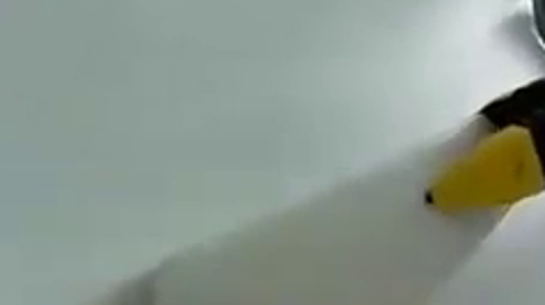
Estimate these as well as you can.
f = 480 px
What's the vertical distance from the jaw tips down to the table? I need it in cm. 2.9cm
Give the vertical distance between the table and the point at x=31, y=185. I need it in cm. 0.0cm
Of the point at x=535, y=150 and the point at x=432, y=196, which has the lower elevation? The point at x=432, y=196
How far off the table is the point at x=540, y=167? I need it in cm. 7.5cm
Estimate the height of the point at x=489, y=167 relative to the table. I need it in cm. 5.7cm
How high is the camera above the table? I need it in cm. 14.4cm
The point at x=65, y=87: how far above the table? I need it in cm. 0.0cm
